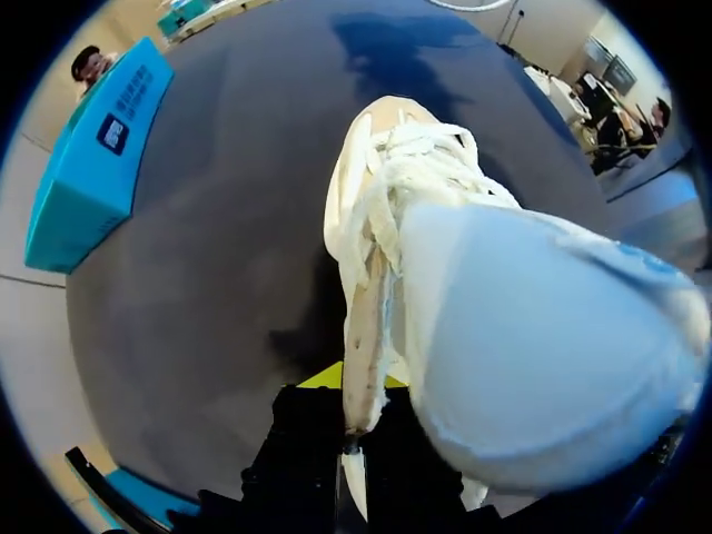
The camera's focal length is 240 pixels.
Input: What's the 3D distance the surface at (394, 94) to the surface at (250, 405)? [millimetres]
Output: roughly 335 millimetres
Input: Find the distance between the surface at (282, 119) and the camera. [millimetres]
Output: roughly 197 millimetres
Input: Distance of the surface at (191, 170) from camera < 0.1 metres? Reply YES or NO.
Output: NO
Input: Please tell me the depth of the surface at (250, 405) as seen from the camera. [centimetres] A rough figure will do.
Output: roughly 17 centimetres
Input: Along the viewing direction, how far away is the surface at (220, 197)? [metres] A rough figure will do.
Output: roughly 0.19 metres
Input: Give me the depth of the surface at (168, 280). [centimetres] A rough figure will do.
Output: roughly 18 centimetres
